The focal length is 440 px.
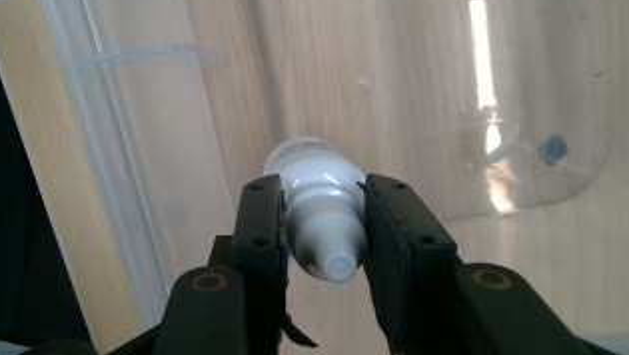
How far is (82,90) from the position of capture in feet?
0.604

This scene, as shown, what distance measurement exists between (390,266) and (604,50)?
169 mm

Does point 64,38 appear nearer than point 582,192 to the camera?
Yes

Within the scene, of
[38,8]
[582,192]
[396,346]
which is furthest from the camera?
[582,192]

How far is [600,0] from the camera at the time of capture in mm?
186

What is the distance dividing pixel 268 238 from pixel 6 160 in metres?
0.236

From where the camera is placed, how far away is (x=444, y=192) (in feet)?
0.669

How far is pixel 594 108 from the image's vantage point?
0.648ft

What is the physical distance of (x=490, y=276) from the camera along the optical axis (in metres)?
0.072

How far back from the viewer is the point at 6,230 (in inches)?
10.01

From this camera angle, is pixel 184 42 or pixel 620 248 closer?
pixel 184 42

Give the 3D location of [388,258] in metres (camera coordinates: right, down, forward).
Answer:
(0.014, 0.016, 0.084)

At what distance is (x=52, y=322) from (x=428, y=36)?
1.026 ft

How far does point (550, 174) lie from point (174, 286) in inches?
7.44

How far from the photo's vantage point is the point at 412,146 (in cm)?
19.8

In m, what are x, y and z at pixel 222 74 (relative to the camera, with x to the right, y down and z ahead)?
(-0.040, -0.044, 0.186)

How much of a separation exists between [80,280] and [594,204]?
0.814ft

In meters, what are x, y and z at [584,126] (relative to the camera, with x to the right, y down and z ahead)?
(0.119, -0.023, 0.199)

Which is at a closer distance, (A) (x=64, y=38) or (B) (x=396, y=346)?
(B) (x=396, y=346)

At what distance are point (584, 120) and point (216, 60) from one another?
0.163 meters

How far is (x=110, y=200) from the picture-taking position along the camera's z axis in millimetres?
197

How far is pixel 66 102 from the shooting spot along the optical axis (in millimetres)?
185

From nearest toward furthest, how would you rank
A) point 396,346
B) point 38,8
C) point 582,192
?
1. point 396,346
2. point 38,8
3. point 582,192
